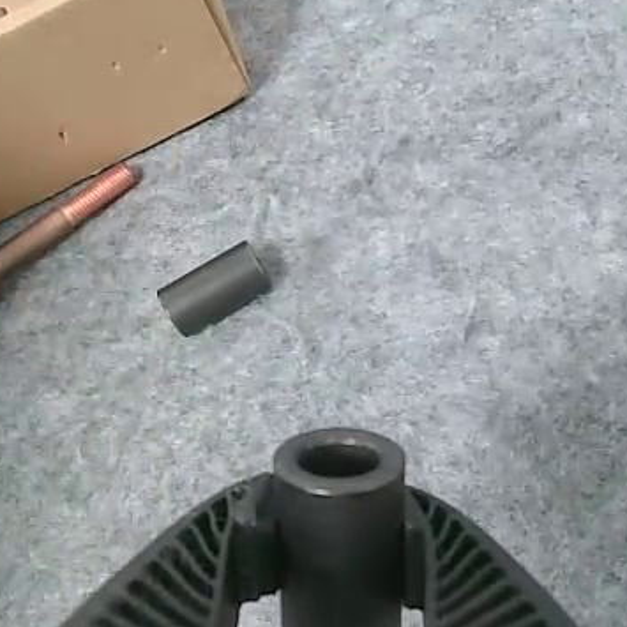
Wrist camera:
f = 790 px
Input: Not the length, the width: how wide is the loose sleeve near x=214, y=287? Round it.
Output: 2 cm
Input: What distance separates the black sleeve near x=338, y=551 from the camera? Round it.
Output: 12 cm
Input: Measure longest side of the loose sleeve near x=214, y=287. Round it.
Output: 3 cm
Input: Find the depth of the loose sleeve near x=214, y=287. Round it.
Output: 26 cm
